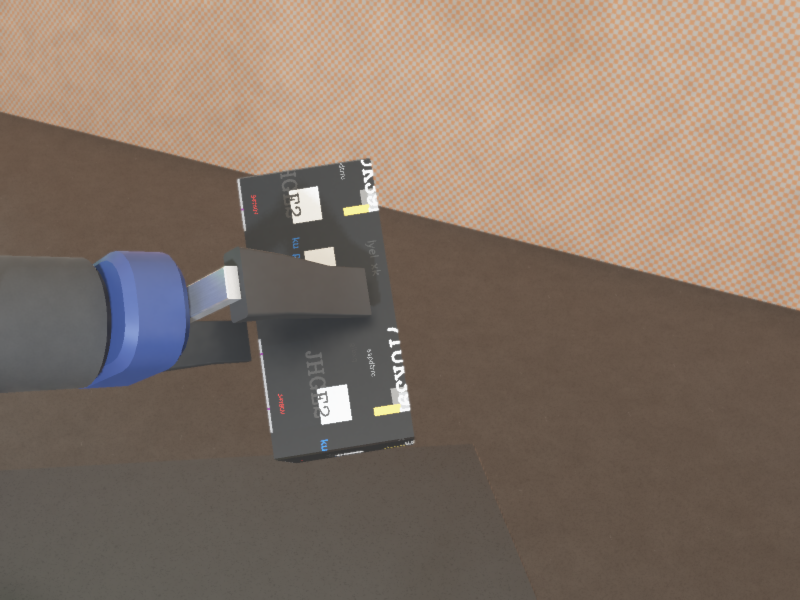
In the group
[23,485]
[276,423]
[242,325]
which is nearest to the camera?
[276,423]

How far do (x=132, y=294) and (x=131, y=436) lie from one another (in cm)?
171.9

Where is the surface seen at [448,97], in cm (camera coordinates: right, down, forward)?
(14.7, -61.5, 296.7)

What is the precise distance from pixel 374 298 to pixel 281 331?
43 mm

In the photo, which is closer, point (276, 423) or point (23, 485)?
point (276, 423)

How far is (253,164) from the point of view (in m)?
3.416

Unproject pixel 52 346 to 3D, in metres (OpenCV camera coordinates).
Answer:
(-0.126, 0.017, 0.355)

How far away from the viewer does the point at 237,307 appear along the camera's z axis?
0.363 meters

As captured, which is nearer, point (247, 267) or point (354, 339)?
point (247, 267)

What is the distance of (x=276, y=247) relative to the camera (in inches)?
17.09

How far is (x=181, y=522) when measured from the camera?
832 millimetres

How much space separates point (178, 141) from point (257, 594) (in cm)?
297.1

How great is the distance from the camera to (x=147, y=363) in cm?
37.2

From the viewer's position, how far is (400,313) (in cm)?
255.4

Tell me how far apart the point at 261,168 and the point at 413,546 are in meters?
2.714

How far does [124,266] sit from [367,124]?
2.824m

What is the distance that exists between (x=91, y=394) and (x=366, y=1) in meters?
1.512

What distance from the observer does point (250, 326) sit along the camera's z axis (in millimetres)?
2444

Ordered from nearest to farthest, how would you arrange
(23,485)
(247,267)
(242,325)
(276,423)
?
(247,267), (276,423), (242,325), (23,485)

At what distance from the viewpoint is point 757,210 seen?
8.727 feet

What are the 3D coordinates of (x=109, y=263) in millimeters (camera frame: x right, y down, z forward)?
(-111, -14, 373)

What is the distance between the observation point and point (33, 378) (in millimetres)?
359

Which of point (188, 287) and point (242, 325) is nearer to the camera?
point (188, 287)
